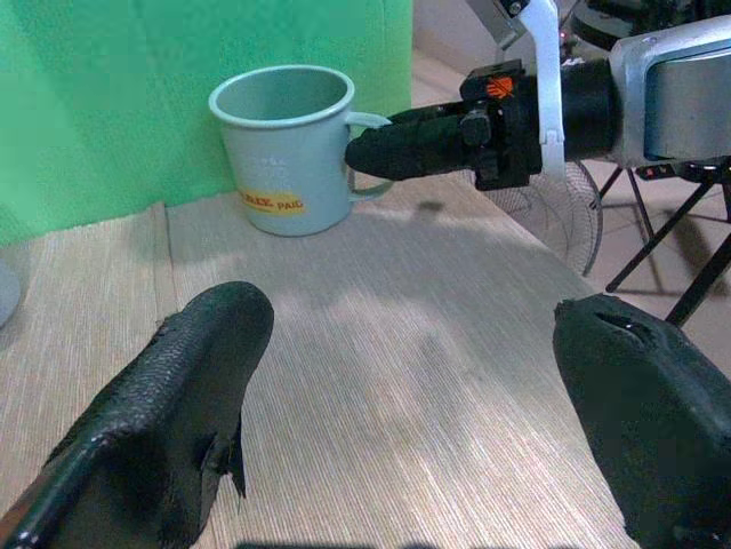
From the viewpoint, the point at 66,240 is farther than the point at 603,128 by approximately 10 cm.
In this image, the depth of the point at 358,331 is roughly 25 cm.
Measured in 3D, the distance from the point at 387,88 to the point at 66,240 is 25 cm.
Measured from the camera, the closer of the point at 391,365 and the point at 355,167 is the point at 391,365.
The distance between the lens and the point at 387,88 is 36 cm.
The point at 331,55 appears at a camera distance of 32 cm.
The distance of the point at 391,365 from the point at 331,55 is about 22 cm.
